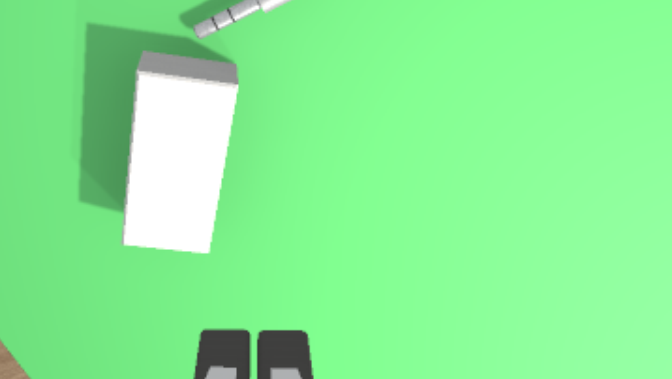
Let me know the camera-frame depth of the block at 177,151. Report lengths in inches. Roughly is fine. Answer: 10
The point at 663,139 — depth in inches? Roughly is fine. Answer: 12
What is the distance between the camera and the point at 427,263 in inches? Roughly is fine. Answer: 13
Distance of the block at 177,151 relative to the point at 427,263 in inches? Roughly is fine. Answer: 6
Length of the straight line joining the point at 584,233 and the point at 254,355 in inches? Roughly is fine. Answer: 8
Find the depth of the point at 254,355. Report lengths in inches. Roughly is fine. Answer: 14
